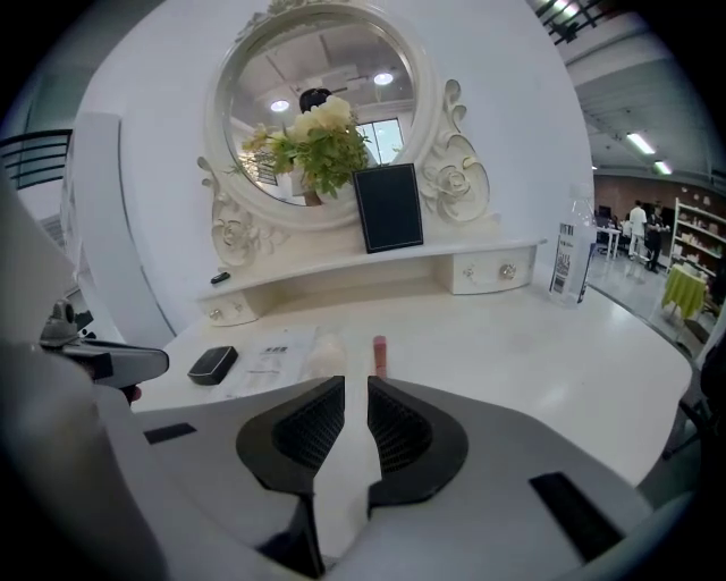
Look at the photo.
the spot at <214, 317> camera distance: 0.30 m
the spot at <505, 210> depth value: 0.29 m
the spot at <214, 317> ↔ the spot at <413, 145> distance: 0.52 m
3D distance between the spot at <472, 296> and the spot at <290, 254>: 0.37 m
